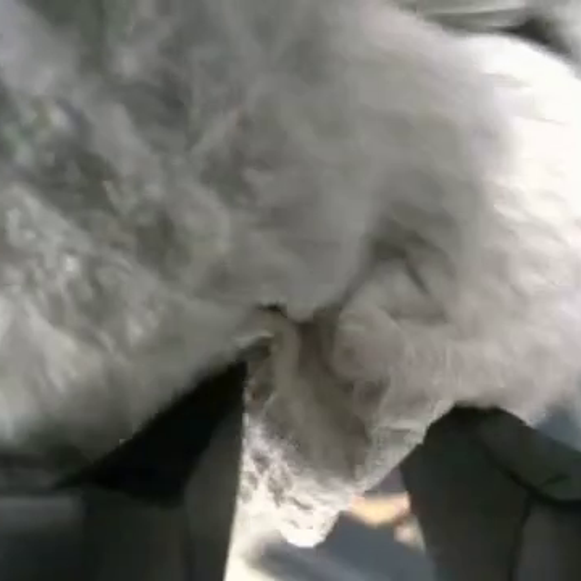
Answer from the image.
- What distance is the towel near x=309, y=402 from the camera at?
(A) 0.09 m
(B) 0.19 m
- A
